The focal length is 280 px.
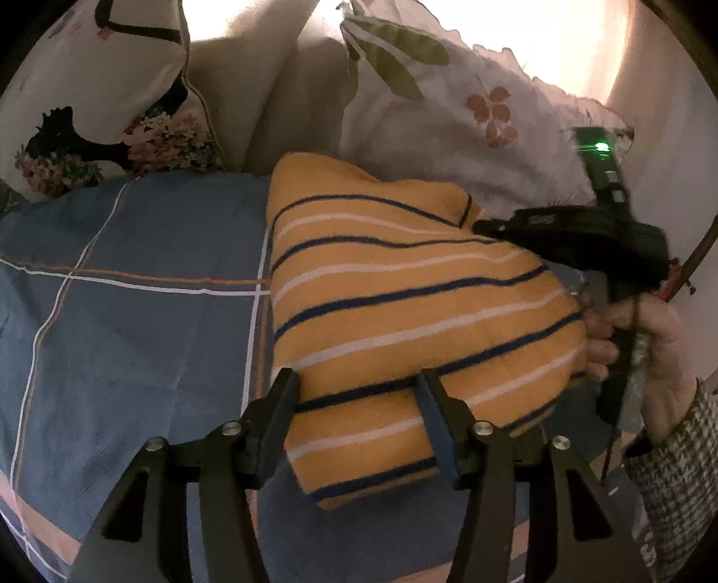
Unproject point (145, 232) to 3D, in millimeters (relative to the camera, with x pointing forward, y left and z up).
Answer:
(182, 185, 59)

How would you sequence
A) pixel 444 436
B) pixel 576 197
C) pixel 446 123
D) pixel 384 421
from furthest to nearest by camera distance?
pixel 576 197 → pixel 446 123 → pixel 384 421 → pixel 444 436

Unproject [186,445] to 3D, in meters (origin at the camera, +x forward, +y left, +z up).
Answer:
(0.066, 0.054, -0.046)

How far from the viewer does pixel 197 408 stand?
0.401ft

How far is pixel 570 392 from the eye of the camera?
19.7 centimetres

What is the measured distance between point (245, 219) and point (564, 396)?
0.33 metres

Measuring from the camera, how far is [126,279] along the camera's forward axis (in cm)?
15.2

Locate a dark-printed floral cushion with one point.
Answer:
[112,112]

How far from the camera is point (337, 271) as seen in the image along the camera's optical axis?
0.13 meters

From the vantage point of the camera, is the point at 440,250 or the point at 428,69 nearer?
the point at 440,250

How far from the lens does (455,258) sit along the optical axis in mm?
156

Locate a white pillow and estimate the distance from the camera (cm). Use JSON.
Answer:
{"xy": [471, 126], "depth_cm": 24.1}

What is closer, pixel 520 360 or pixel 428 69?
pixel 520 360

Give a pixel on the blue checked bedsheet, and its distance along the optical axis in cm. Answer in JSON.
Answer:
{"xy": [135, 323], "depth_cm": 13.7}

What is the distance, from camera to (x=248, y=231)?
21.1 centimetres

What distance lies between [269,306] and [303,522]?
133 mm

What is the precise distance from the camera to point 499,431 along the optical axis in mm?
69

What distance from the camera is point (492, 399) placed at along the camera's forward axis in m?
0.12

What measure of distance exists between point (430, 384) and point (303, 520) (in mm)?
95

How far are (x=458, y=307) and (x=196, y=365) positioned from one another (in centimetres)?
14.9
